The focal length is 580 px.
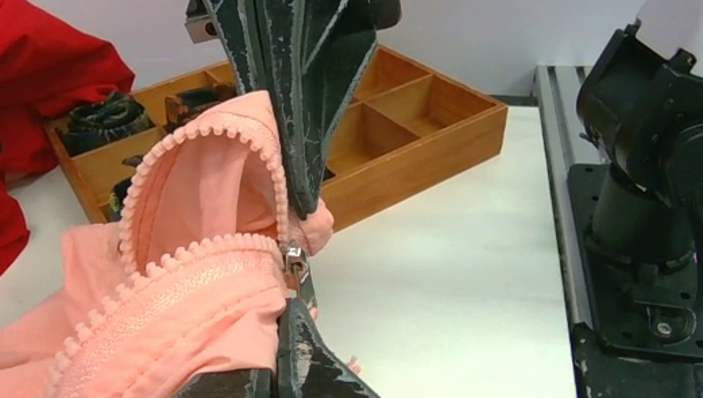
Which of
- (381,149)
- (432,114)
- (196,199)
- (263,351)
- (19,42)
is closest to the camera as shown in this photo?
(263,351)

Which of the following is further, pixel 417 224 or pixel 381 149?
pixel 381 149

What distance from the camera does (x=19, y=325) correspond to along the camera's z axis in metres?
0.330

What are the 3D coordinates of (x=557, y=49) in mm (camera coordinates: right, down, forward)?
(223, -163, 677)

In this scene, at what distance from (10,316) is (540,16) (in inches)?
23.24

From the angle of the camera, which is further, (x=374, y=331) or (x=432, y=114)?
(x=432, y=114)

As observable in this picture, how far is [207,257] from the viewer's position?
11.5 centimetres

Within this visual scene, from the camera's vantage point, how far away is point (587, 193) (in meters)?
0.484

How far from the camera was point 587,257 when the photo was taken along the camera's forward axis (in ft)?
1.396

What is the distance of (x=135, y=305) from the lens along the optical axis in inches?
4.07

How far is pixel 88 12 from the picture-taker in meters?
0.724

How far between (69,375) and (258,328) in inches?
1.43

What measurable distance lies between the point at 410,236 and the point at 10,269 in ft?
1.058

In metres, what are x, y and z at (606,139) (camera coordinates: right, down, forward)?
(0.152, -0.035, 0.371)

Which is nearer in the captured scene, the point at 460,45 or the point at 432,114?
the point at 432,114

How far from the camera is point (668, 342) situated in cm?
36.2

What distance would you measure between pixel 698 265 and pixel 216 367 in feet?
1.314

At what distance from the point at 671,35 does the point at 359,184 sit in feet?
0.712

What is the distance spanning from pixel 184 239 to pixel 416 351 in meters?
0.255

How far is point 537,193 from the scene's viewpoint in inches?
19.79

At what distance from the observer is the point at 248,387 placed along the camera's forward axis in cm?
8.5

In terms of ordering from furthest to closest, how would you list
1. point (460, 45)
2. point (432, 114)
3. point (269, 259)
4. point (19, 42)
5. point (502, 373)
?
point (460, 45) → point (432, 114) → point (19, 42) → point (502, 373) → point (269, 259)

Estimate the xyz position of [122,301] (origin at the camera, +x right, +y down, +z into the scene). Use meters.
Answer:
(-0.042, 0.019, 0.103)
